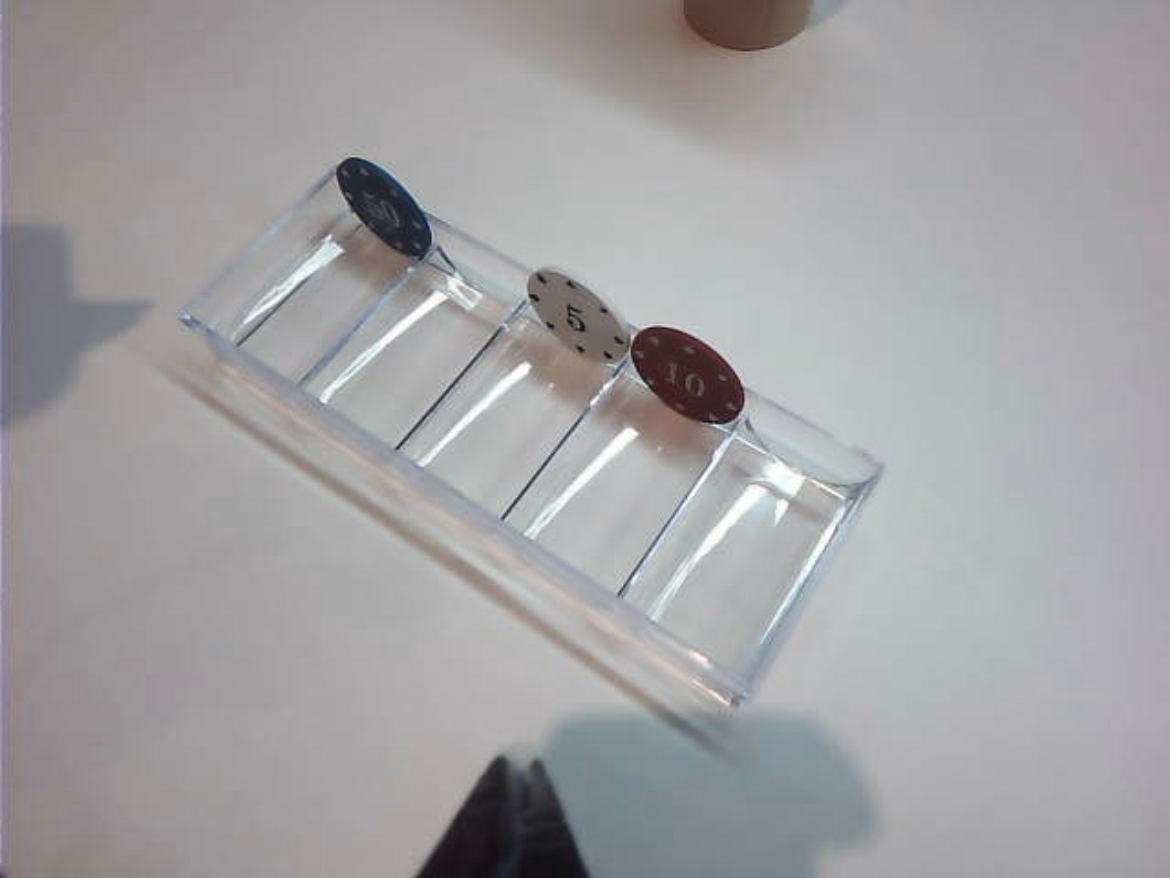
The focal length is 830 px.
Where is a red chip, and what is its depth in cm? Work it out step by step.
Location: (691, 379)
Endpoints: (643, 329), (732, 418)
Size in the image = sqrt((732 - 643)**2 + (418 - 329)**2) = 126 px
Actual size ~ 3.8 cm
Distance = focal length * actual size / size in the image = 830 * 3.8 / 126 = 25.0 cm
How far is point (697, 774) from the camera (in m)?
0.220
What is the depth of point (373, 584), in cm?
24.7
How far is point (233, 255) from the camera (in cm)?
30.5
